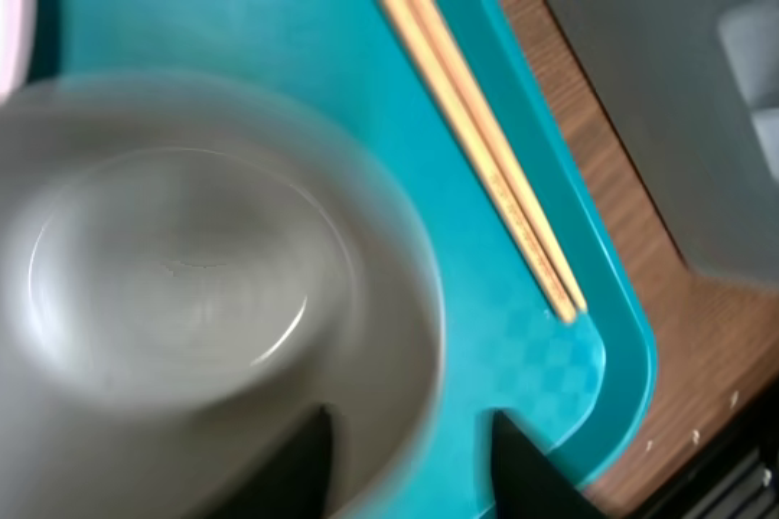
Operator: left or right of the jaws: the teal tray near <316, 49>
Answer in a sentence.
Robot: Horizontally, the teal tray near <316, 49> is offset from the gripper to the left.
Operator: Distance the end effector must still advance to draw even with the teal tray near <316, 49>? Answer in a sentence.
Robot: The axial distance from the jaws to the teal tray near <316, 49> is 8.6 cm.
